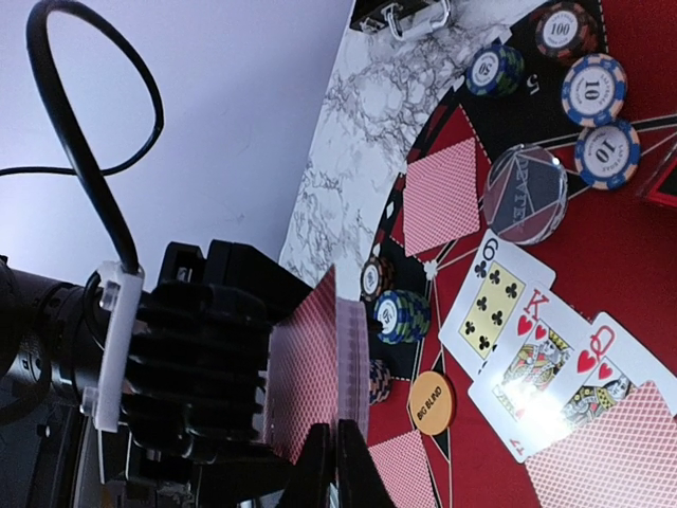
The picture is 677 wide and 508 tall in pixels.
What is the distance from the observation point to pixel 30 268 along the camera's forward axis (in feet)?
2.019

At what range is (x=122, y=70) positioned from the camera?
0.504 meters

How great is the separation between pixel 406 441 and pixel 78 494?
201.56 inches

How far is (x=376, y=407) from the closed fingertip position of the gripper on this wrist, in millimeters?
243

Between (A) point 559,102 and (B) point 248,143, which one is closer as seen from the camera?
(A) point 559,102

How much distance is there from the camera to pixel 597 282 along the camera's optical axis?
0.484 feet

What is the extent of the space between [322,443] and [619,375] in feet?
0.477

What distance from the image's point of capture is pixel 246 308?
66mm

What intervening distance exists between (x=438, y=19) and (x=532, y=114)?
0.157 metres

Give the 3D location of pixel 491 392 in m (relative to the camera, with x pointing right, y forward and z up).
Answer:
(0.099, 0.199, -0.087)

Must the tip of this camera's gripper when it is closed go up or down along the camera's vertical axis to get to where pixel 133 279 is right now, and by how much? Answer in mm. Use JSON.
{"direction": "up", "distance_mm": 45}

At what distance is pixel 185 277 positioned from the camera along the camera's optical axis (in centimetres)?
14.3

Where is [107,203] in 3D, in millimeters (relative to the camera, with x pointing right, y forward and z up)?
(-43, 62, 9)

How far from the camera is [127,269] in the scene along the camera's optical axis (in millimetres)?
75

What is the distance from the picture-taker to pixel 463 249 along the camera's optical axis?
9.60 inches

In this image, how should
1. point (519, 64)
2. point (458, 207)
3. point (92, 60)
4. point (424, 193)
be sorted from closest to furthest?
point (519, 64) → point (458, 207) → point (424, 193) → point (92, 60)

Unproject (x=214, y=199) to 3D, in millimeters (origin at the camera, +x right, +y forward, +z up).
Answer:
(-220, 667, 98)

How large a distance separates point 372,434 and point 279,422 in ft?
0.707

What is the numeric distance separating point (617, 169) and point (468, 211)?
11.5cm

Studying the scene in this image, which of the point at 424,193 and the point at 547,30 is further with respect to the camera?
the point at 424,193

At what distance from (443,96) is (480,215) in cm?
11.8

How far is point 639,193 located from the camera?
0.128 metres

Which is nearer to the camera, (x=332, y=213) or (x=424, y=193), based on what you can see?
(x=424, y=193)

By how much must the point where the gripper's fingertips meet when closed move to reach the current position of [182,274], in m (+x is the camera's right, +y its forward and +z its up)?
(-0.062, 0.049, 0.042)

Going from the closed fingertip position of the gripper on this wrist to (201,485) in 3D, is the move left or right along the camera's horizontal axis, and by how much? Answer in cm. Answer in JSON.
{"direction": "left", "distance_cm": 4.8}

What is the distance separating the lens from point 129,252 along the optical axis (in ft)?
0.237

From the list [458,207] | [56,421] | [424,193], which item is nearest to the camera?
[458,207]
